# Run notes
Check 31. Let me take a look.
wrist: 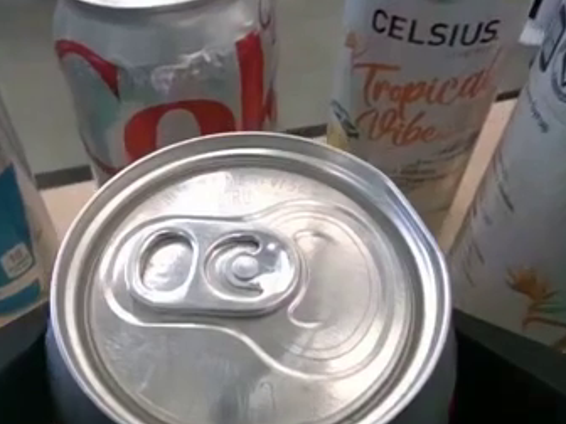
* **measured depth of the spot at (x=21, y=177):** 18 centimetres
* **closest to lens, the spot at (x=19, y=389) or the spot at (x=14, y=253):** the spot at (x=19, y=389)
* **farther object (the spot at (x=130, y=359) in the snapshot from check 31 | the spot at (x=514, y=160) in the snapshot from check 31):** the spot at (x=514, y=160) in the snapshot from check 31
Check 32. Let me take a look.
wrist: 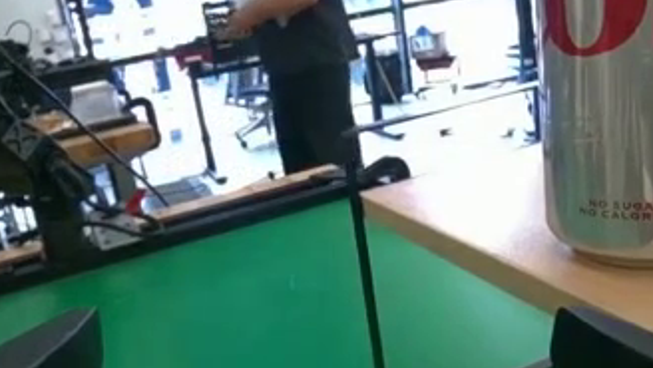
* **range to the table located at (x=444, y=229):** 26 centimetres
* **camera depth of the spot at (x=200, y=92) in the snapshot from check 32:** 308 centimetres
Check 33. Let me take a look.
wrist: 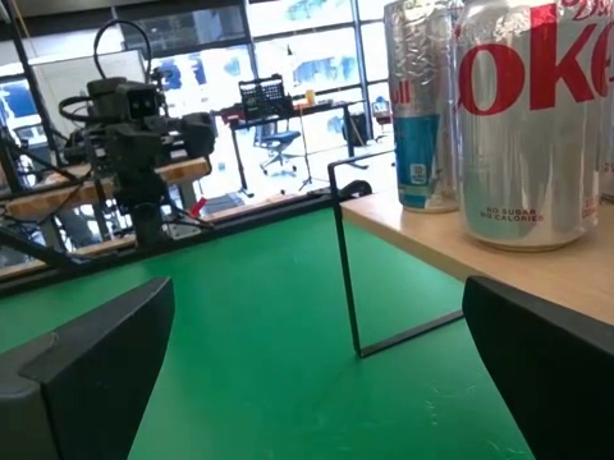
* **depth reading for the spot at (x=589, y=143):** 18 centimetres
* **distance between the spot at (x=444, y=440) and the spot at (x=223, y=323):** 25 centimetres
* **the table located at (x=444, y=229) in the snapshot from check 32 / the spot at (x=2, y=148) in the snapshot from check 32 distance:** 54 centimetres
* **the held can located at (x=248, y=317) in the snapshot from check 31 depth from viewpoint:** 8 centimetres
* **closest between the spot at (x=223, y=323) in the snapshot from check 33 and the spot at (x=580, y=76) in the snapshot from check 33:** the spot at (x=580, y=76) in the snapshot from check 33
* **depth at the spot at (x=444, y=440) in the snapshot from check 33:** 28 centimetres
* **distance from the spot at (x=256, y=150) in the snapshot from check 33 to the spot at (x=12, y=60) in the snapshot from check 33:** 180 centimetres
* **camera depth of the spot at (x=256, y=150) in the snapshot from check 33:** 312 centimetres
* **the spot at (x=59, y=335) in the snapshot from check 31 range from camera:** 7 centimetres
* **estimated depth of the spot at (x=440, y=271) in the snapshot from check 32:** 54 centimetres
